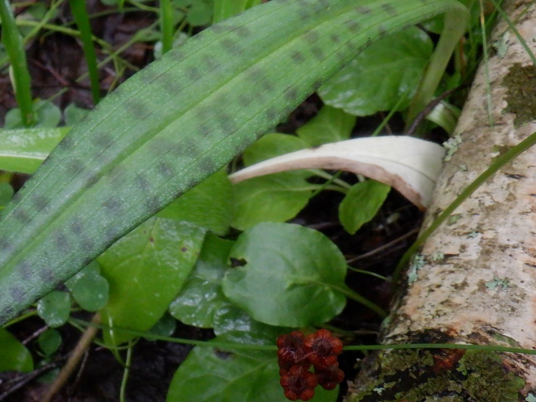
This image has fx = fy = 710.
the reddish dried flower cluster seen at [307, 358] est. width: 17 millimeters.
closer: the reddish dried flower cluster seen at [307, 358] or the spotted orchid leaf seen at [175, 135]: The spotted orchid leaf.
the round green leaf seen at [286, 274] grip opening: 27 millimeters.
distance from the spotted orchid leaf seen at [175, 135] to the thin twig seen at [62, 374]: 104 millimeters.
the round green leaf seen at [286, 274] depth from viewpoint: 185 millimeters.
